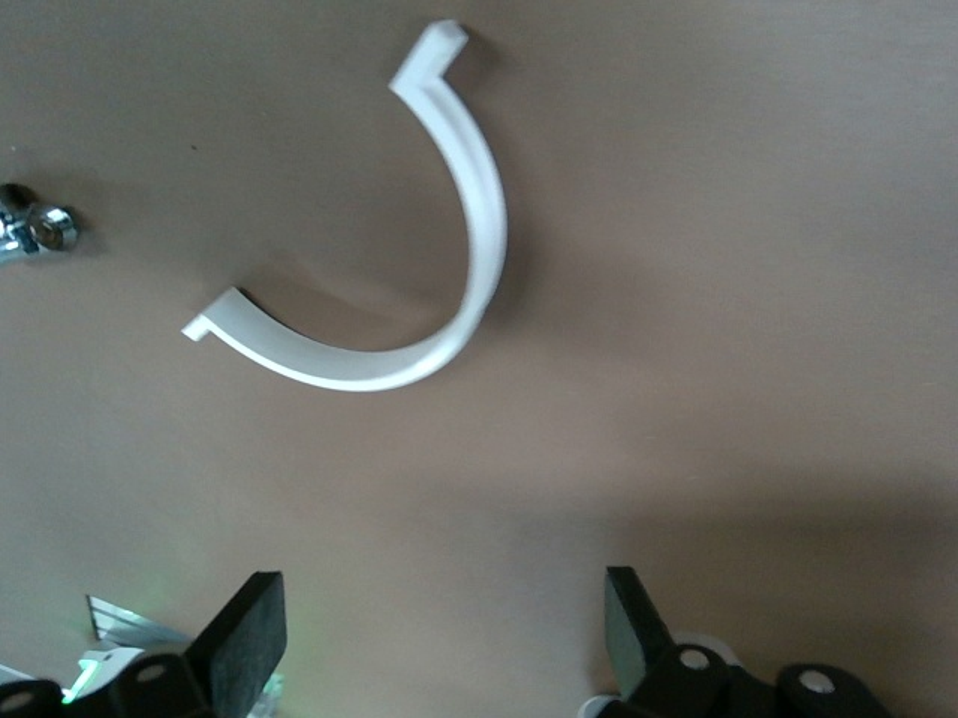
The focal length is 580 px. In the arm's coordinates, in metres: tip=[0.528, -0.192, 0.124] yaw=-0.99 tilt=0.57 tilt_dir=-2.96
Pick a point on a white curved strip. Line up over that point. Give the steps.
White curved strip: pixel (304, 359)
Where the gripper would land: (526, 345)
Offset right in the image ≈ -0.108 m
Offset up in the image ≈ -0.015 m
Image right, in the arm's axes = (cos(yaw), sin(yaw)) = (cos(-0.99), sin(-0.99)) = (0.549, -0.836)
Image up, in the arm's axes = (-sin(yaw), cos(yaw)) = (0.836, 0.549)
Move = offset right * image right + offset up * image up = -0.108 * (0.549, -0.836) + (-0.015) * (0.836, 0.549) = (-0.072, 0.082) m
Target = tip + move = (0.528, -0.192) + (-0.072, 0.082) = (0.456, -0.110) m
Distance to move = sqrt((-0.072)^2 + 0.082^2) = 0.109 m
Already lined up (within 0.02 m)? 0.109 >= 0.02, so no
